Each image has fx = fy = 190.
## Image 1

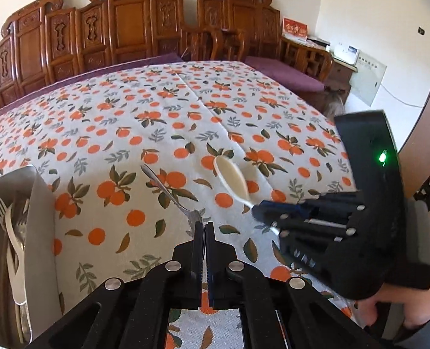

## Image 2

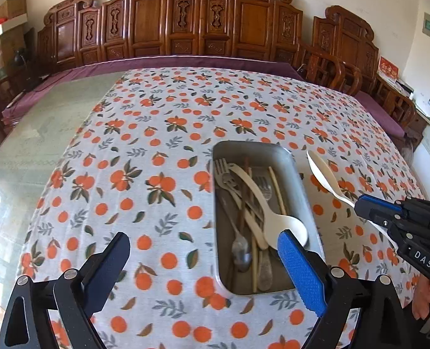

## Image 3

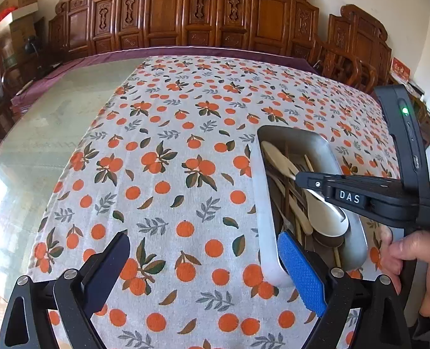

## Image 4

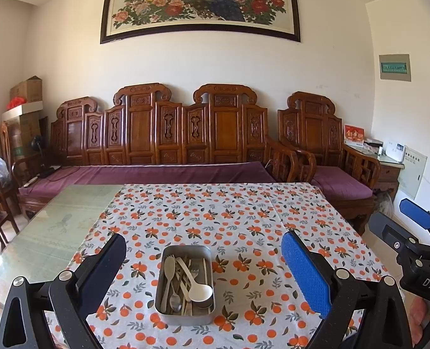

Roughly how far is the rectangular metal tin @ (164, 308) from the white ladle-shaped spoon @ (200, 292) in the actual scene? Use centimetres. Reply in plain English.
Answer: Somewhere around 9.1 centimetres.
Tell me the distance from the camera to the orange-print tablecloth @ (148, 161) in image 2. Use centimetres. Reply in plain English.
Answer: It's about 31.8 centimetres away.
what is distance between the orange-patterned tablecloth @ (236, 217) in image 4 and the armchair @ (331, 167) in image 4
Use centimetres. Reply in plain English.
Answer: About 130.7 centimetres.
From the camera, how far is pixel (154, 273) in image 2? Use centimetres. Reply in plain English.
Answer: It's roughly 20.3 centimetres from the lens.
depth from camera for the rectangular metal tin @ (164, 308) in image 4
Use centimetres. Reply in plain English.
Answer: Looks like 33.9 centimetres.
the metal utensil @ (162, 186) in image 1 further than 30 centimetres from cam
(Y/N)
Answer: N
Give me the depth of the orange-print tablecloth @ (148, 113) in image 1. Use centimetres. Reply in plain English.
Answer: 33.5 centimetres, roughly.
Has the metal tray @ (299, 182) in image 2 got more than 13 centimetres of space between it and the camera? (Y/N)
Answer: Y
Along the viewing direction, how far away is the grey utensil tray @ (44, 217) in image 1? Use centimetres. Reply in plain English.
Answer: About 14.5 centimetres from the camera.
